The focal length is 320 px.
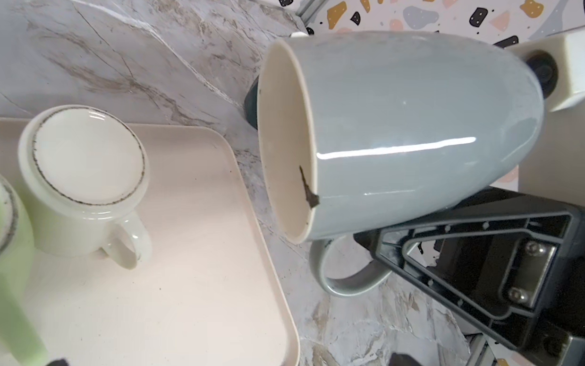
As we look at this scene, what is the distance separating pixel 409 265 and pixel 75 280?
23.0 cm

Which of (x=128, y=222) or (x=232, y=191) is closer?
(x=128, y=222)

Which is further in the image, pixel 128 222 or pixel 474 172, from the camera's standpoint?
pixel 128 222

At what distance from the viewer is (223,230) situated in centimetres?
33.8

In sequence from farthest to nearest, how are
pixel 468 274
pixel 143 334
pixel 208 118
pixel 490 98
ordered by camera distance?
pixel 208 118, pixel 143 334, pixel 468 274, pixel 490 98

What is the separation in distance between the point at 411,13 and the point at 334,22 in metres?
0.159

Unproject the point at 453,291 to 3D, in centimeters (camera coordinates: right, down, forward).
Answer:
(7.3, 4.8, 16.5)

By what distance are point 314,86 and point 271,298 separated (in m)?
0.280

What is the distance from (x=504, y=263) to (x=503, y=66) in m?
0.085

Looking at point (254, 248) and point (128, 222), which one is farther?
point (254, 248)

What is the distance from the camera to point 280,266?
38.0cm

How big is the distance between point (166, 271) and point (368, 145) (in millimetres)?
230

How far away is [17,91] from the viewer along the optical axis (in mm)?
242

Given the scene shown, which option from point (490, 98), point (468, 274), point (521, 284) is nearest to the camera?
point (490, 98)

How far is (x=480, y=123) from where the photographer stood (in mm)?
129

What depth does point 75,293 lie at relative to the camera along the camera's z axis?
21.3 cm

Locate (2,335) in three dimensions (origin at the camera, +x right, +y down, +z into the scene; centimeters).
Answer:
(-14.1, 7.0, 12.8)

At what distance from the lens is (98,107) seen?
0.293m

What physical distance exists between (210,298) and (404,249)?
0.659 ft

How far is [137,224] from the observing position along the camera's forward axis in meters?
0.205

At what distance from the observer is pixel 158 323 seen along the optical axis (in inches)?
9.82

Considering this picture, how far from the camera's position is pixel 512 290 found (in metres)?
0.167

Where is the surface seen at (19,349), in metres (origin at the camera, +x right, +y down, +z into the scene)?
(-0.141, 0.081, 0.137)
